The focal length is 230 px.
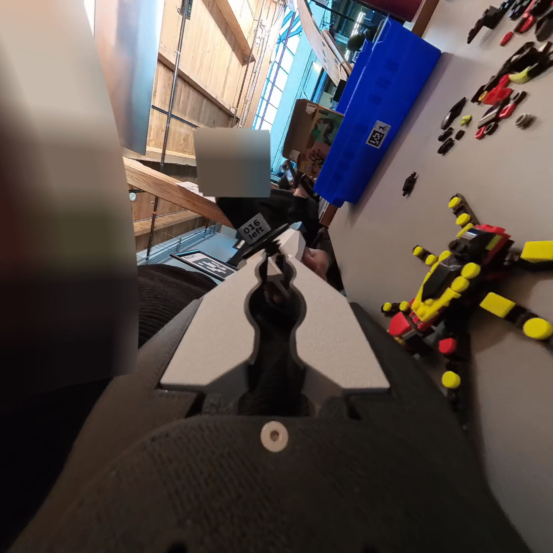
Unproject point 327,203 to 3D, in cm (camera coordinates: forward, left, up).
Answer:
(84.6, -18.5, 26.5)

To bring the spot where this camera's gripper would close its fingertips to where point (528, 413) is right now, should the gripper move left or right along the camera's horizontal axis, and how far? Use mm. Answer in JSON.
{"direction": "right", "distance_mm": 95}

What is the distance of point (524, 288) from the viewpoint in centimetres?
10.7

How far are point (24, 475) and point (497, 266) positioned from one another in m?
0.314

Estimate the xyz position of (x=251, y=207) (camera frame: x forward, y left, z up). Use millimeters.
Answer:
(301, 33, 90)

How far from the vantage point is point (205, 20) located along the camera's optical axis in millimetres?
3717

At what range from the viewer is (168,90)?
3.527 m

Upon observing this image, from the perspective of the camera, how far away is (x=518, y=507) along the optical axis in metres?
0.080

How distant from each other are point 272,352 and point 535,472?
0.701 feet

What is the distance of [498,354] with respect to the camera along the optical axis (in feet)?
0.349

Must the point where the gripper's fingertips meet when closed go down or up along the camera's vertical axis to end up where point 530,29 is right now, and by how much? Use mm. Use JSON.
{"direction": "up", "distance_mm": 178}

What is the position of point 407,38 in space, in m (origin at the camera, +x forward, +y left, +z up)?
(0.365, -0.207, 0.374)

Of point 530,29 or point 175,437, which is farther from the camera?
point 530,29

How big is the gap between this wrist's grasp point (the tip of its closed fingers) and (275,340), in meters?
0.173

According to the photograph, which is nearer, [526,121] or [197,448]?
[197,448]

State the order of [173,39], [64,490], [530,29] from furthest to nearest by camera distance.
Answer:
[173,39] → [530,29] → [64,490]

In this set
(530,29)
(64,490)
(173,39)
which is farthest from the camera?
(173,39)

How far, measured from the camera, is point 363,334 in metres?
0.080

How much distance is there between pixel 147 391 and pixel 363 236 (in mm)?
374

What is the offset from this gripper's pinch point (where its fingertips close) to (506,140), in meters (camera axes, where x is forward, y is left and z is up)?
(0.003, -0.155, 0.077)

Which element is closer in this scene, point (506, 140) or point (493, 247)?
point (493, 247)

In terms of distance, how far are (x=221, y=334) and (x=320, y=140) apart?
0.588m

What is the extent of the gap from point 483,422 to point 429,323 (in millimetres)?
49

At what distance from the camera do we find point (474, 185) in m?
0.169

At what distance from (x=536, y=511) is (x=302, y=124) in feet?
2.211

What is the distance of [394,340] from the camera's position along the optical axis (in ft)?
0.257

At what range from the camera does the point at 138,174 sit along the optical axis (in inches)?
80.69
